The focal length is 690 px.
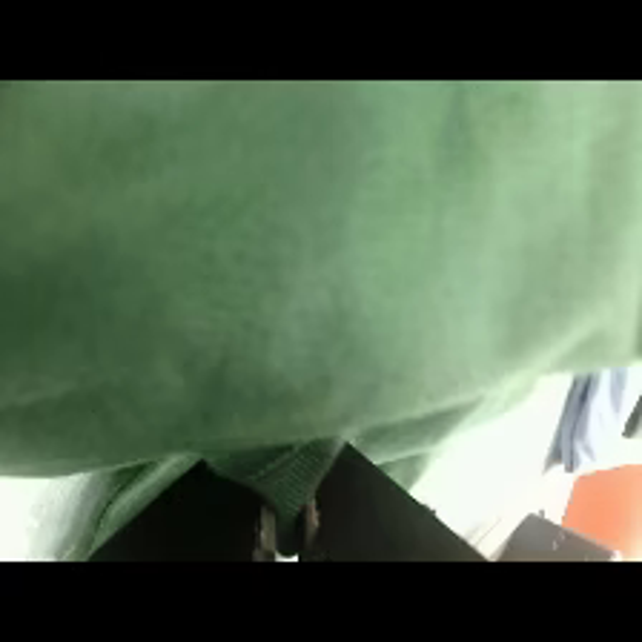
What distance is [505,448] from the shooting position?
1.570 ft

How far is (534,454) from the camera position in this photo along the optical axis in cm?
54.7

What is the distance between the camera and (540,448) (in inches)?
21.92

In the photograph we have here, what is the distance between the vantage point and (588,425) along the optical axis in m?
0.610

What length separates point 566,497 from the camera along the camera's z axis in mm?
710

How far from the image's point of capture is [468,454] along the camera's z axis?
0.416 metres

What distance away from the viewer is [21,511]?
0.503ft
